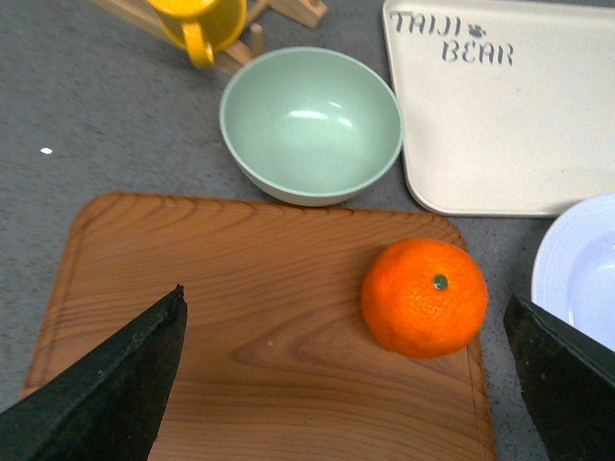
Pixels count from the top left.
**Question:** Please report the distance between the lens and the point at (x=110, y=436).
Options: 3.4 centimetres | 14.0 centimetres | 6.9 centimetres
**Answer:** 6.9 centimetres

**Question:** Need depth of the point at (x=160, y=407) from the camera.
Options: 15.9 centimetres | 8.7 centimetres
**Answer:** 8.7 centimetres

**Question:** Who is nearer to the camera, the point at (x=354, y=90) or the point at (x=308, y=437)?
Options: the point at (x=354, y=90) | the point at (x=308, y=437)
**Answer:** the point at (x=308, y=437)

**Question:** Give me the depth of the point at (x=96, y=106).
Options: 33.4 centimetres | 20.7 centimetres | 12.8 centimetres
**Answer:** 33.4 centimetres

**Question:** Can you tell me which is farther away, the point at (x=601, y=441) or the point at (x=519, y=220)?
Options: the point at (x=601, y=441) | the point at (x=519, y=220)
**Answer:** the point at (x=519, y=220)

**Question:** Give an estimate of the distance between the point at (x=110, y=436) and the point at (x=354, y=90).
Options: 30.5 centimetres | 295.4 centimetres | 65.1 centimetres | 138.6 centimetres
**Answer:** 30.5 centimetres

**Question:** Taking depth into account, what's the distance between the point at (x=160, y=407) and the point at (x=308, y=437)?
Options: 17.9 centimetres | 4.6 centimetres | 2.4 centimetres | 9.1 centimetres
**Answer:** 17.9 centimetres

